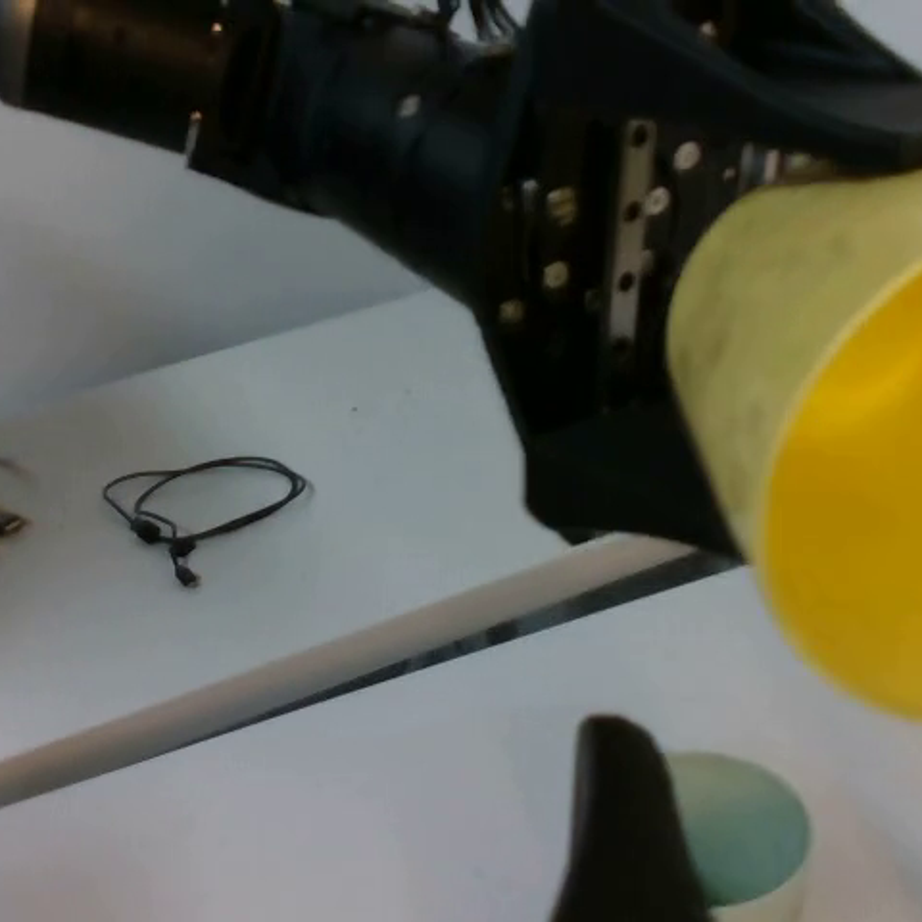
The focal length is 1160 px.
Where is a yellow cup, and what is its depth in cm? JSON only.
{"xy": [846, 317], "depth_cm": 13.3}
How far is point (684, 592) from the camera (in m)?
0.682
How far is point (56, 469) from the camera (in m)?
0.970
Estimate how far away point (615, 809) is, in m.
0.095
